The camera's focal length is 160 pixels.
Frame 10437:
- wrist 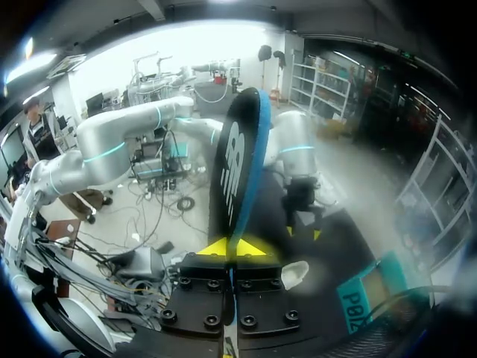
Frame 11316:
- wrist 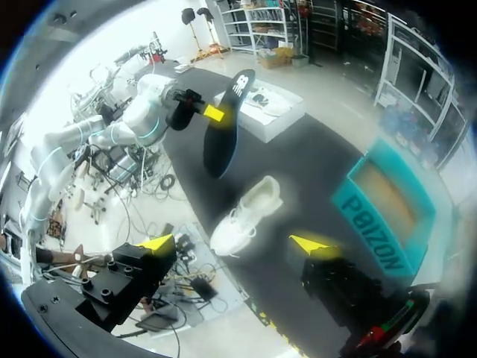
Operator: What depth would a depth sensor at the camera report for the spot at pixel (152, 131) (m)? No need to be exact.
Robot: 0.5 metres
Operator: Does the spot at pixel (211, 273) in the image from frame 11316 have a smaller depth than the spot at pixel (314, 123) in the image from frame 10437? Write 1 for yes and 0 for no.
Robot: 1
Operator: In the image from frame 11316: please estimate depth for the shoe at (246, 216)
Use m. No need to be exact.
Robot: 0.4 metres
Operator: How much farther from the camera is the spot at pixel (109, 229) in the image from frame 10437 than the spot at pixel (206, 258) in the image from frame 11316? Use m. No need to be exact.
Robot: 0.3 metres
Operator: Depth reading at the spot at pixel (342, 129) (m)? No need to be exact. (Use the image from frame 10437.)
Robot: 2.8 metres
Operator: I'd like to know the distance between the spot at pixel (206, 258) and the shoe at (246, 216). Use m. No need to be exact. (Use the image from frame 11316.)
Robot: 0.9 metres
